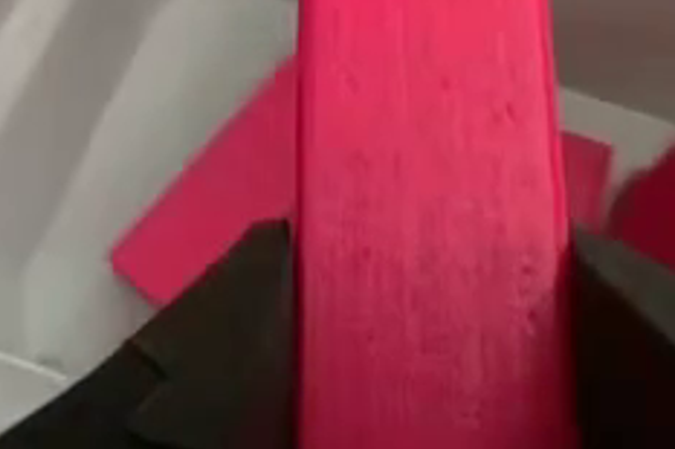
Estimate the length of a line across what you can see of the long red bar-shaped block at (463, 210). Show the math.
True size ~ 2.7 cm
Endpoints: (296, 210), (563, 210)
Size in pixels = 563 - 296 = 267 px
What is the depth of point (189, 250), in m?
0.235
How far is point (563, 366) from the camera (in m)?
0.092
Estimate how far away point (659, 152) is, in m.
0.265
